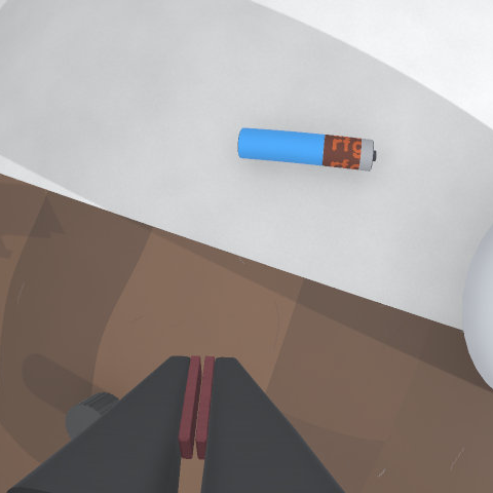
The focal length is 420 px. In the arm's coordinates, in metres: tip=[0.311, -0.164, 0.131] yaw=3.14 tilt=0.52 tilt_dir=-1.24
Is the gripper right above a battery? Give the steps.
Battery: at (306, 148)
Where the gripper would land: (239, 333)
Error right in the picture ≈ 0.023 m
Error up in the picture ≈ 0.061 m
Picture right, in the arm's axes = (cos(yaw), sin(yaw)) = (cos(3.14), sin(3.14)) = (-1.000, 0.002)
Picture up, in the arm's axes = (-sin(yaw), cos(yaw)) = (-0.002, -1.000)
Move = error right × picture right + error up × picture up = 0.023 × (-1.000, 0.002) + 0.061 × (-0.002, -1.000) = (-0.023, -0.061) m
Goal = tip + move = (0.311, -0.164) + (-0.023, -0.061) = (0.288, -0.225) m
Length of the move = √((-0.023)² + (-0.061)²) = 0.065 m
Lined up (within 0.02 m)? 0.065 ≥ 0.02, so no
